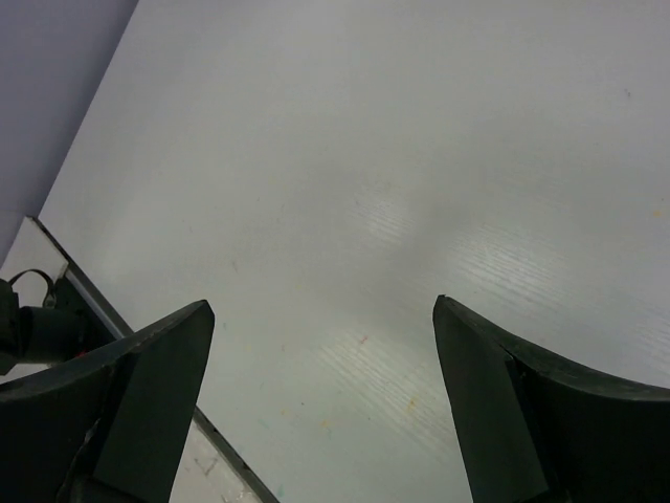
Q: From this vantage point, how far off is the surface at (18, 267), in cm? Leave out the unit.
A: 62.9
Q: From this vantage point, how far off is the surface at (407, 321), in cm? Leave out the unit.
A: 28.2
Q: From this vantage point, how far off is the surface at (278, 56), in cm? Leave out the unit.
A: 41.4
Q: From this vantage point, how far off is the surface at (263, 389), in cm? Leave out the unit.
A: 33.4
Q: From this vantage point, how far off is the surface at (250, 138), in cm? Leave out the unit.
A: 41.1
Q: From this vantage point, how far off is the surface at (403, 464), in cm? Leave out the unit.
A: 26.2
